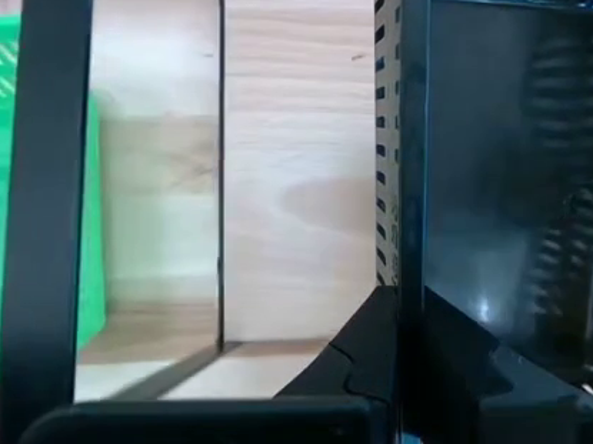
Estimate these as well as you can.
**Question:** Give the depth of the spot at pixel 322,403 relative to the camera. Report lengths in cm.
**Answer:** 3.5 centimeters

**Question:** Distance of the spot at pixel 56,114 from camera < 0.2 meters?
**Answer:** yes

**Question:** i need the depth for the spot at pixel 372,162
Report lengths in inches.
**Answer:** 8.4 inches

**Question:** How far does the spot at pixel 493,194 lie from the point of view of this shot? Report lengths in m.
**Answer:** 0.153 meters

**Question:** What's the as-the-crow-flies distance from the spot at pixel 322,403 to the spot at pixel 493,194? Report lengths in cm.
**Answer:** 13.7 centimeters

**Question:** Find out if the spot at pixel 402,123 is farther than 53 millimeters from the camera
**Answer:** yes

